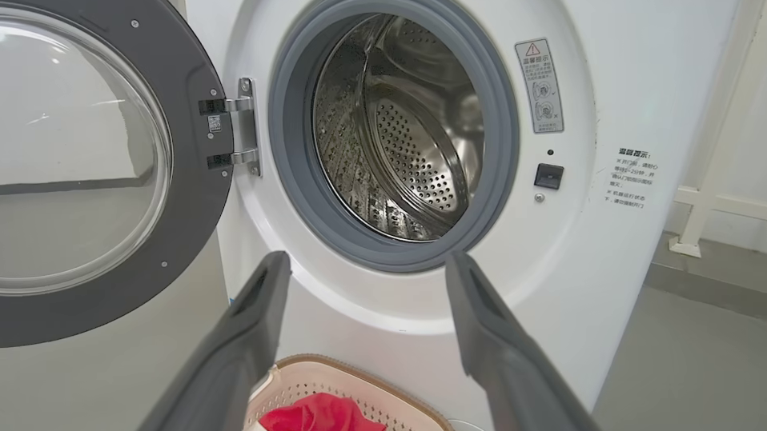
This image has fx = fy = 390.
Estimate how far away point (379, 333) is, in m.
0.55
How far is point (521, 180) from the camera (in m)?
0.39
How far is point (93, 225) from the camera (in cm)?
47.6
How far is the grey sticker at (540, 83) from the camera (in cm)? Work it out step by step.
True size: about 8.3 cm
Opposite edges: (531, 41), (551, 133)
Size in pixels = sqrt((551 - 531)^2 + (133 - 41)^2) = 94 px
Distance from the camera = focal length * true size / size in pixels = 390 * 8.3 / 94 = 34.4 cm
